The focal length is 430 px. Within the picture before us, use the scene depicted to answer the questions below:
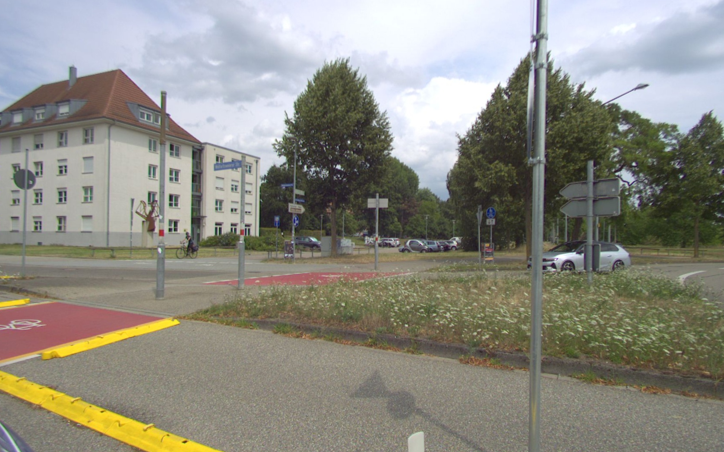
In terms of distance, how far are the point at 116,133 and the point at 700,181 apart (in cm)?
4915

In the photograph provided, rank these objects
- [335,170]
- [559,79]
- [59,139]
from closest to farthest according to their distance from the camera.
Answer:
[559,79]
[335,170]
[59,139]

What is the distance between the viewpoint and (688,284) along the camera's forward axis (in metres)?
9.60

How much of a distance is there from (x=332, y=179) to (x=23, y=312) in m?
19.8

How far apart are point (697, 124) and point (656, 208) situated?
7103mm

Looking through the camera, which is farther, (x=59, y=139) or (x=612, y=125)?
(x=59, y=139)

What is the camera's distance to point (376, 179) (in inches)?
1031

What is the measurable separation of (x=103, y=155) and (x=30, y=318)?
38.0 meters

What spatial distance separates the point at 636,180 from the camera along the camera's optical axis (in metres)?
38.9

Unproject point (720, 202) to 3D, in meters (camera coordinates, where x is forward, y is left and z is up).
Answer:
(35.54, -29.15, 1.90)

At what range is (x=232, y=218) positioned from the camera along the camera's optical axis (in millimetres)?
55392

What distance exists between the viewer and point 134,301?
876cm

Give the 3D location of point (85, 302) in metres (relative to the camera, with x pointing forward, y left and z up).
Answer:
(8.67, 5.64, -1.51)

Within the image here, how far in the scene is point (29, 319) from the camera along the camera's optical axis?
6785 millimetres

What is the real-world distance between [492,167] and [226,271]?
14983mm

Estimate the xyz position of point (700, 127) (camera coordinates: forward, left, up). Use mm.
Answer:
(34976, -27077, 7641)

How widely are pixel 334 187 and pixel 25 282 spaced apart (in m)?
17.3

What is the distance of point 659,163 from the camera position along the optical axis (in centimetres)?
3537

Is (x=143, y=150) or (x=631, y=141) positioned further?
(x=143, y=150)

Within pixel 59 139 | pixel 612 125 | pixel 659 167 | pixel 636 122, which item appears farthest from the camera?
pixel 59 139

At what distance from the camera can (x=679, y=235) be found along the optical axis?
72814mm

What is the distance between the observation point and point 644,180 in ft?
127

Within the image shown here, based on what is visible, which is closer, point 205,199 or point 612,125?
point 612,125
